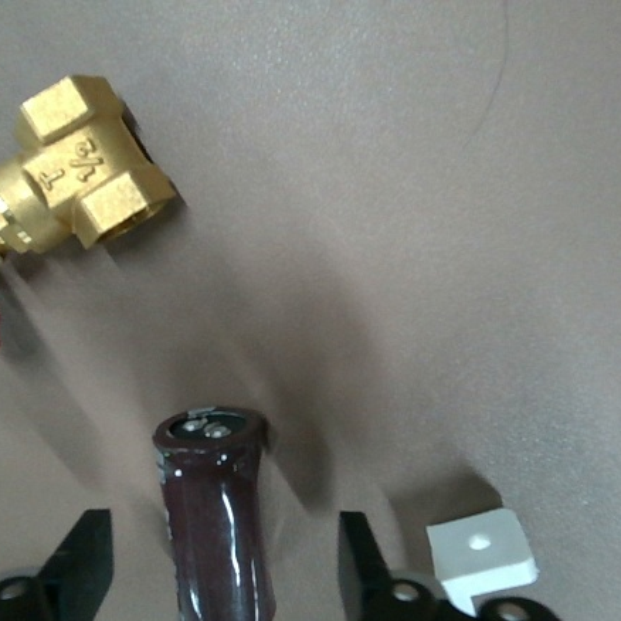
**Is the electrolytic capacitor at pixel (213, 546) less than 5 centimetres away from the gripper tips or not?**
Yep.

